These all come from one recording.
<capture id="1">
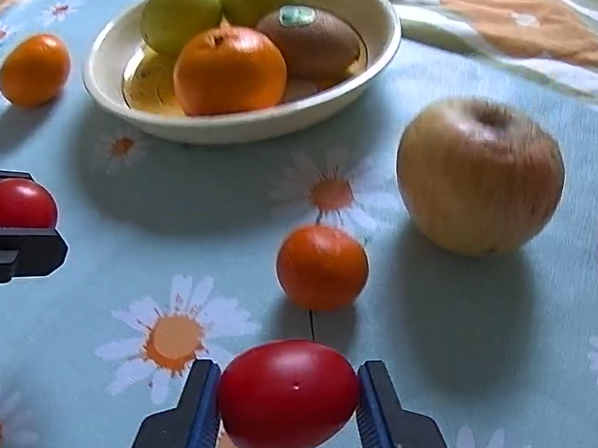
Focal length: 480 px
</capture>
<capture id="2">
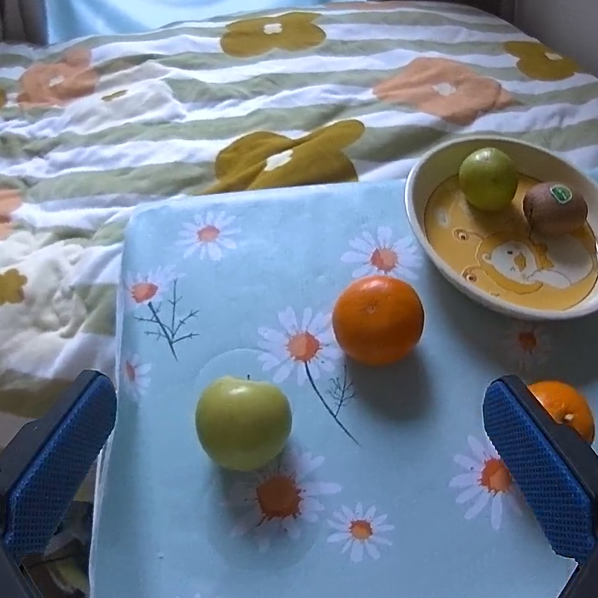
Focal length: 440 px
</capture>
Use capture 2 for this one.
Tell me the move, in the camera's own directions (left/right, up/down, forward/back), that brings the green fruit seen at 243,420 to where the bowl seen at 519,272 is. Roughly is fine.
right by 20 centimetres, up by 7 centimetres, forward by 10 centimetres
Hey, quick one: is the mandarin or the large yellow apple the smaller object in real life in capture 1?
the mandarin
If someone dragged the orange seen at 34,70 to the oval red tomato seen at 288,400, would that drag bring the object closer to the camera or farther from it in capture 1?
closer
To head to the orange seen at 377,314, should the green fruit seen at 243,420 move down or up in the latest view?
up
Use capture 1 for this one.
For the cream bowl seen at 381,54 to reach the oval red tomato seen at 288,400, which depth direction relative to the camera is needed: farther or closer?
closer
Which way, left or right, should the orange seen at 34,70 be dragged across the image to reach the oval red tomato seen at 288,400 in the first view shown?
right
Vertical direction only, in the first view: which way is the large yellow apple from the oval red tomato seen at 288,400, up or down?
up
